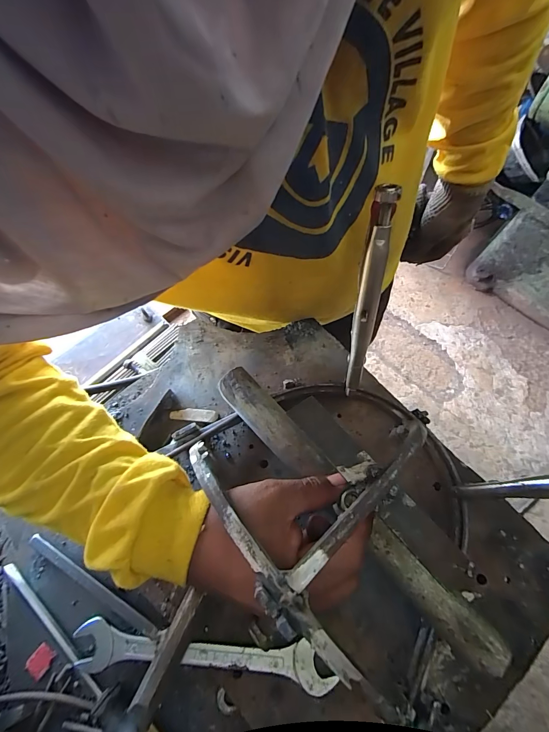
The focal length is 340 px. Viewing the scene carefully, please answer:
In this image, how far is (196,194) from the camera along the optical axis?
0.550ft

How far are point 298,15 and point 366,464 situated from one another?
0.227m

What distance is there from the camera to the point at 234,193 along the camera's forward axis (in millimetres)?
179

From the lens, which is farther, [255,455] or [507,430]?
[507,430]

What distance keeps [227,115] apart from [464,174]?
40.1 cm

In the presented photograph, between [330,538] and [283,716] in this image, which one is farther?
[283,716]

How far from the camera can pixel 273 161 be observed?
0.165 metres

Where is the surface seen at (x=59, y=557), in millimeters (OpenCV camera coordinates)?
(-194, 173, 306)

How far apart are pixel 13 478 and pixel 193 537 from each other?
0.117 m

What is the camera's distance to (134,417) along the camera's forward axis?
0.341 meters

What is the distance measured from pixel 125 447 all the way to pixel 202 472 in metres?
0.062

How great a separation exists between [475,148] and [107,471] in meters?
0.485

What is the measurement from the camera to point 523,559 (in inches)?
11.53

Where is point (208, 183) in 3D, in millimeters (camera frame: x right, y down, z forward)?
(-33, -90, 168)

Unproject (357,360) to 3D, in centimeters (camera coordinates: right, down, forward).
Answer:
(6.9, -0.4, 28.0)

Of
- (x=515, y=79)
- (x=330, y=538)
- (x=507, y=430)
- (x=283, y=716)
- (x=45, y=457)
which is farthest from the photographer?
(x=507, y=430)

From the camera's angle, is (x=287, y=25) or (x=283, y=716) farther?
(x=283, y=716)

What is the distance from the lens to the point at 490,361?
4.180 feet

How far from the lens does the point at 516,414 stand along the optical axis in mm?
1202

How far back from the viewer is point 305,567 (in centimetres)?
18.9

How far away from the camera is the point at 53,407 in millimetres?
232

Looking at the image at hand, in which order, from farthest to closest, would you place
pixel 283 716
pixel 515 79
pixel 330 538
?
1. pixel 515 79
2. pixel 283 716
3. pixel 330 538
